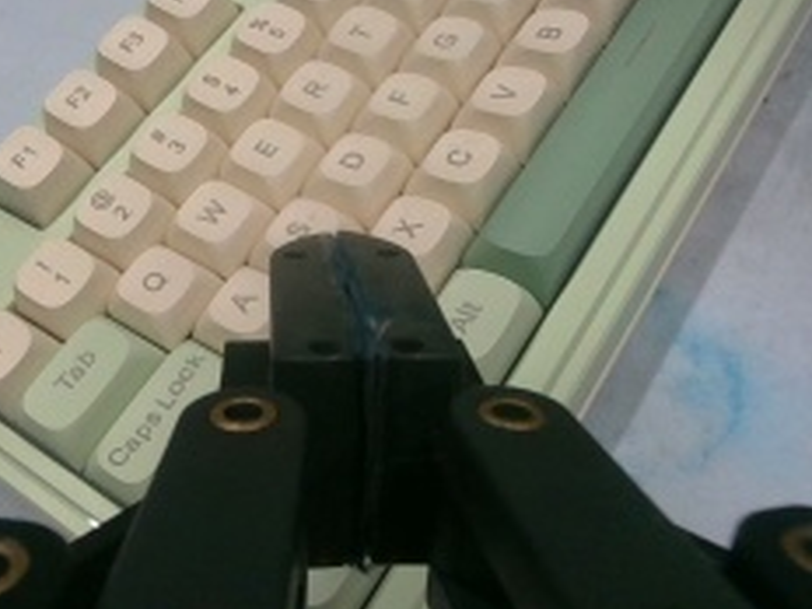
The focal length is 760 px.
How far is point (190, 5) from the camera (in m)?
0.18
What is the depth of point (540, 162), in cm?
14.6
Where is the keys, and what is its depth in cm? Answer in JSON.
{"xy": [393, 89], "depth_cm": 16.1}
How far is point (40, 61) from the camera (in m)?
0.25
